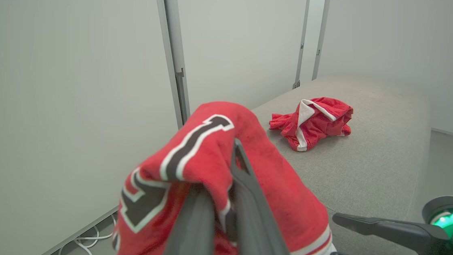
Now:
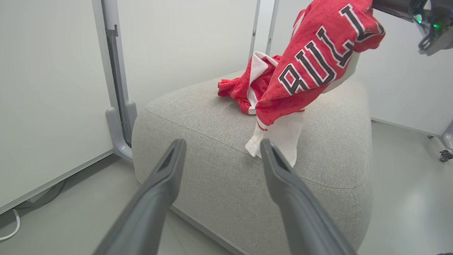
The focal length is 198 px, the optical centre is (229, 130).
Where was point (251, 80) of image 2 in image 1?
[299, 123]
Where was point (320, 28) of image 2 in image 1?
moved
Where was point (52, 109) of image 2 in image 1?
[139, 139]
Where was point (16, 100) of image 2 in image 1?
[116, 136]
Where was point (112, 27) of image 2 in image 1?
[179, 70]
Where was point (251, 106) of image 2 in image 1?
[299, 144]
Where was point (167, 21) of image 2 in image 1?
[222, 55]
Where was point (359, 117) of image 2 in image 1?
[411, 149]
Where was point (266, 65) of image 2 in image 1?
[313, 111]
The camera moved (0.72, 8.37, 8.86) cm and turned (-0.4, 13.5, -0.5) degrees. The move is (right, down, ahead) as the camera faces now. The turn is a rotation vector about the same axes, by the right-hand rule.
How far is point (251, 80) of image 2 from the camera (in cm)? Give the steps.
Same point in image 1: (299, 123)
Lens distortion: small
Corrected for the turn = (299, 123) rotated by (0.4, -13.5, 0.5) degrees = (250, 122)
Disparity in y = 122 - 80 = 42 px
Pixels from centre = 122 - 130 = -8 px
Depth = (focal length * move down - pixels from centre * move ahead) / disparity = (198 * 8.37 - (-8) * 8.86) / 42 = (1657.26 - (-70.88)) / 42 = 1728.14 / 42 = 41.1 cm
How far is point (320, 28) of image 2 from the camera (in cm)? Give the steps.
Same point in image 1: it moved, so can't triangulate
Estimated depth: about 21.9 cm
